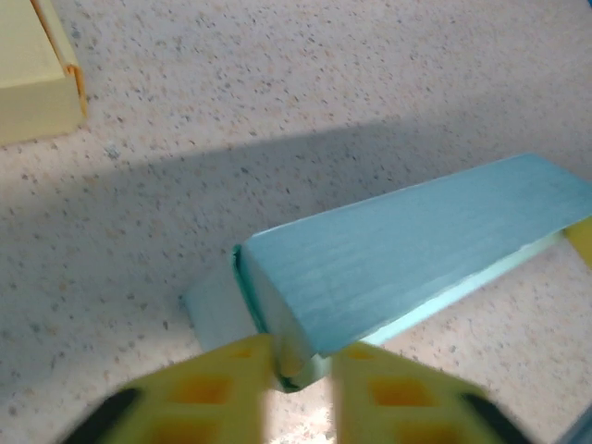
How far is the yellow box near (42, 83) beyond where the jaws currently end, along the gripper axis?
About 0.086 metres
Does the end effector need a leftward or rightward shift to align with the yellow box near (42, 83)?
Left
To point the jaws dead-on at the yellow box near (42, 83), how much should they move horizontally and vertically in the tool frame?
0.106 metres to the left, 0.057 metres up
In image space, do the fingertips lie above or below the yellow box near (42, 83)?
Below
